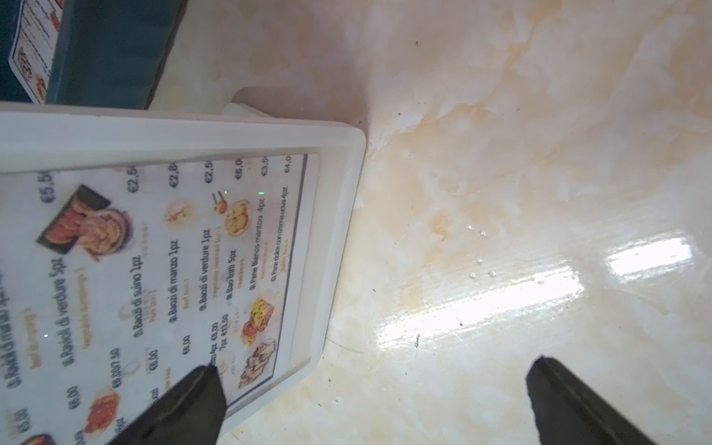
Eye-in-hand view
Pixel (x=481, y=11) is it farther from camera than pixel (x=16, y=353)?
yes
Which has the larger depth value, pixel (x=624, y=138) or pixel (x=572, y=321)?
pixel (x=572, y=321)
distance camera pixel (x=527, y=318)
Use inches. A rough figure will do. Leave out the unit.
7
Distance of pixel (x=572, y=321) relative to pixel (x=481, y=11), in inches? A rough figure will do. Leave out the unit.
6
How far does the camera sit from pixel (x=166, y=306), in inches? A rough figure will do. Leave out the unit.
6
